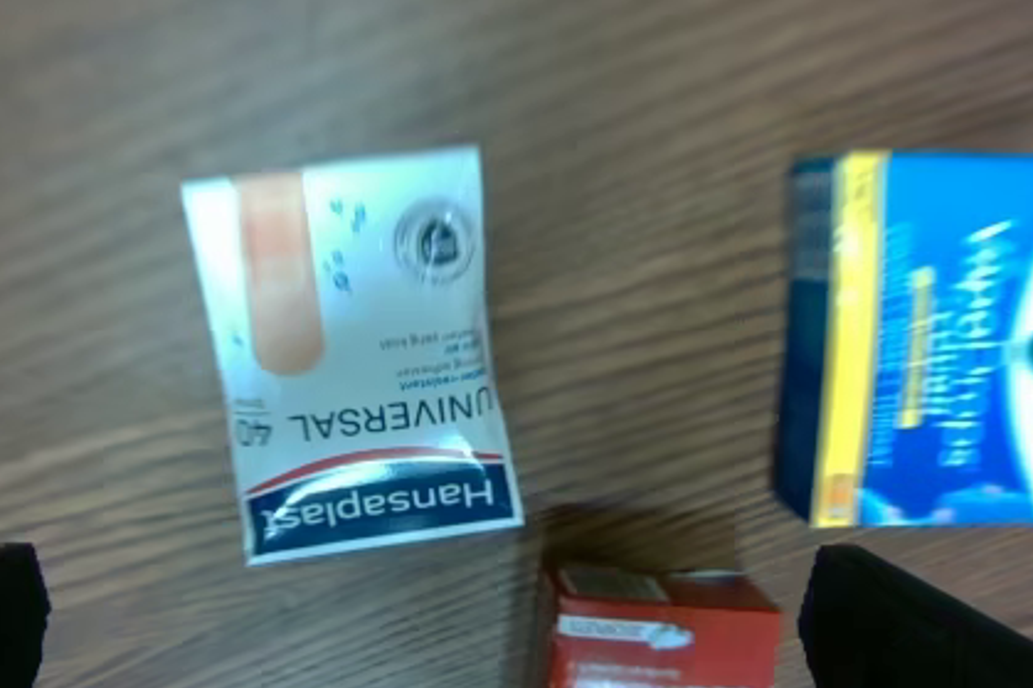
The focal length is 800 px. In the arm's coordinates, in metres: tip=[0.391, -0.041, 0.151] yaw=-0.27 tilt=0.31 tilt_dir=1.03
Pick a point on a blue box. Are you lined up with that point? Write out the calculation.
Blue box: at (947, 240)
Going straight down, the gripper lands at: (376, 374)
Error right in the picture: about 0.165 m
Error up in the picture: about 0.034 m
Picture right, in the arm's axes = (cos(yaw), sin(yaw)) = (cos(-0.27), sin(-0.27)) = (0.964, -0.267)
Picture up, in the arm's axes = (-sin(yaw), cos(yaw)) = (0.267, 0.964)
Move = error right * picture right + error up * picture up = 0.165 * (0.964, -0.267) + 0.034 * (0.267, 0.964) = (0.168, -0.011) m
Goal = tip + move = (0.391, -0.041) + (0.168, -0.011) = (0.559, -0.052) m
Length of the move = sqrt(0.168^2 + (-0.011)^2) = 0.168 m
Lined up (within 0.02 m)? 0.168 >= 0.02, so no
